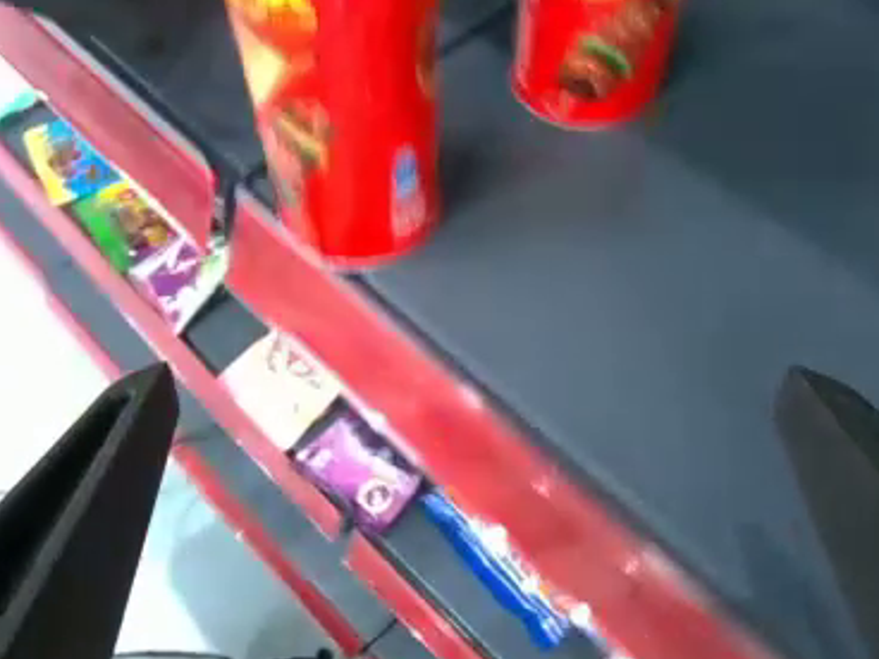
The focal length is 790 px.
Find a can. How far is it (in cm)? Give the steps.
Position in the image: (593, 32)
Edge pixels: (517, 58), (667, 58)
Size in the image = 667 − 517 = 150 px
Real size ≈ 6.1 cm
Distance = focal length × real size ÷ size in the image = 790 × 6.1 ÷ 150 = 32.1 cm
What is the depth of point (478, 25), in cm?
38.7
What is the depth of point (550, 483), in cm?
26.6
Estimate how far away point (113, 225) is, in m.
0.861
